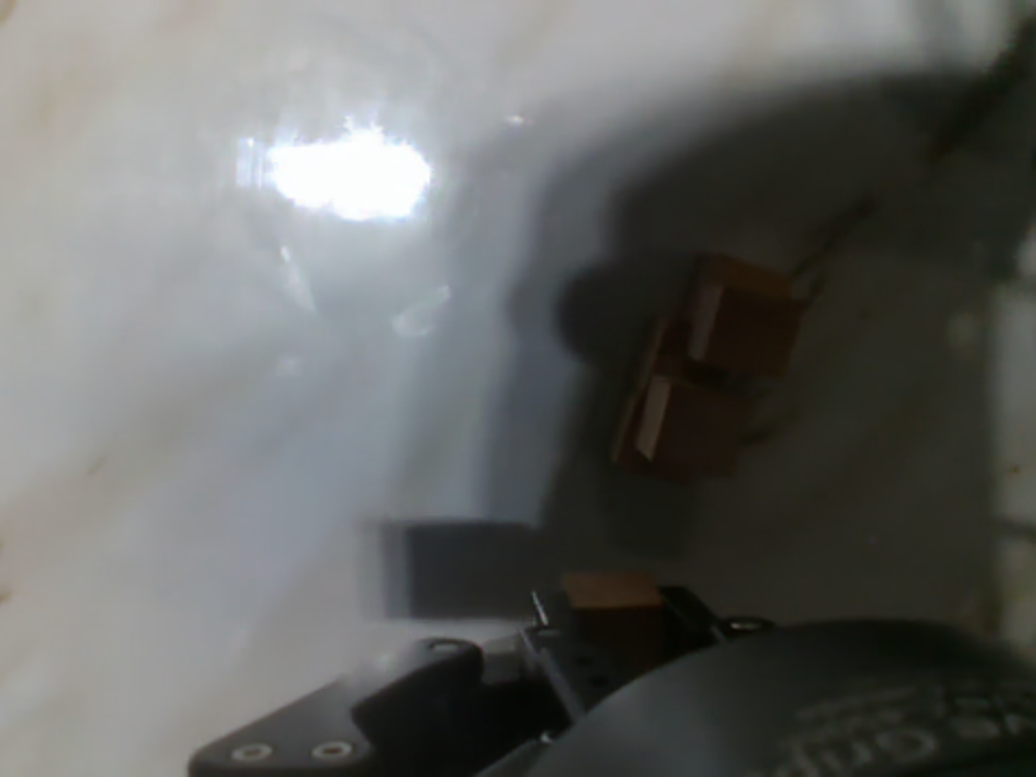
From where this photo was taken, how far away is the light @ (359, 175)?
About 26.0 centimeters from the camera.
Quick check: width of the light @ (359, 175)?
Probably around 2.4 centimeters.
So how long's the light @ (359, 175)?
Roughly 4.4 centimeters at its longest.
